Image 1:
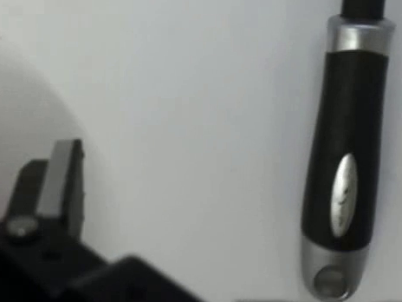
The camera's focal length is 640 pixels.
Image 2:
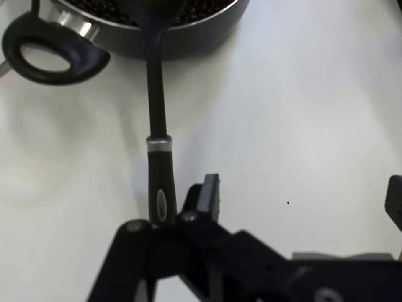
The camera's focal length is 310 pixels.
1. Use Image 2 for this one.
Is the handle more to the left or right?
left
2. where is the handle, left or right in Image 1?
right
